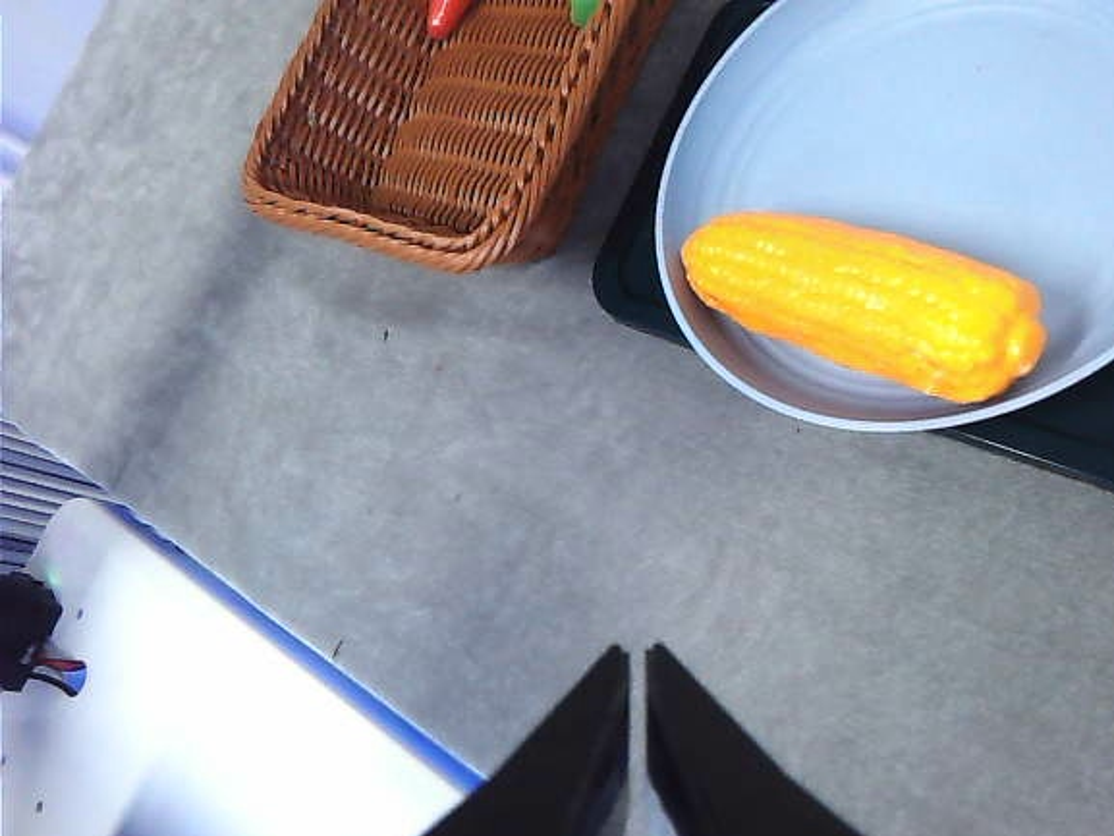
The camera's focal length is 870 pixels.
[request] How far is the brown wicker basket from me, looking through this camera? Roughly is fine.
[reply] About 46 cm
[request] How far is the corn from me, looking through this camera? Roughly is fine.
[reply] About 28 cm
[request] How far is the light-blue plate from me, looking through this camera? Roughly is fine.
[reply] About 33 cm
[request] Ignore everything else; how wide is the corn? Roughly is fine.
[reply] About 5 cm
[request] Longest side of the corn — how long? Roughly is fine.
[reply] About 13 cm
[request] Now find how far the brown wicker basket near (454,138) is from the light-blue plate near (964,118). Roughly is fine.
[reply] About 26 cm
